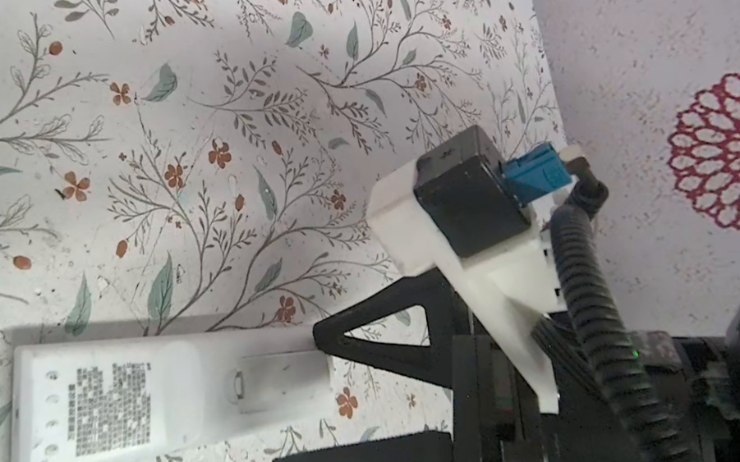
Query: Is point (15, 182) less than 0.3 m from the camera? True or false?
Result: True.
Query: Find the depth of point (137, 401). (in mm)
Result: Approx. 228 mm.
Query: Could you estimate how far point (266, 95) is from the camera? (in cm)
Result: Approx. 34.6 cm.
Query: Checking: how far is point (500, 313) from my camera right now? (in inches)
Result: Approx. 8.6 in.
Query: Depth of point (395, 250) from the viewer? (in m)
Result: Approx. 0.211 m.
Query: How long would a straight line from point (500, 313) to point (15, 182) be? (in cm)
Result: Approx. 20.1 cm.
